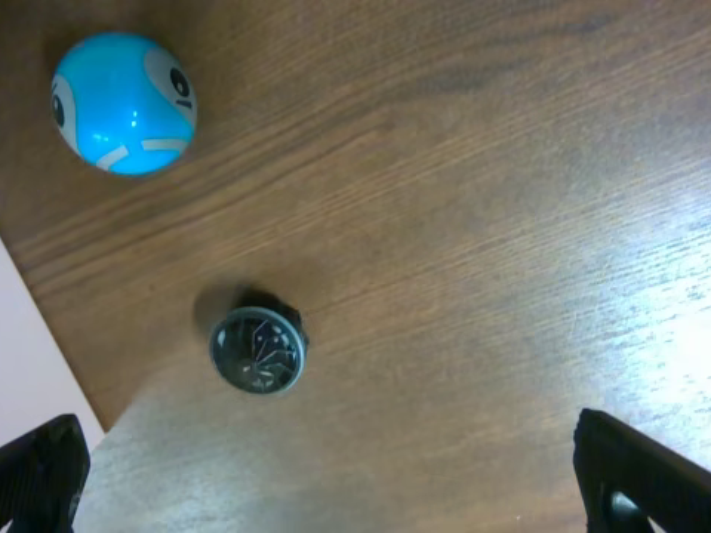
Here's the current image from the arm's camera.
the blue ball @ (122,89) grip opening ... 0.058 metres
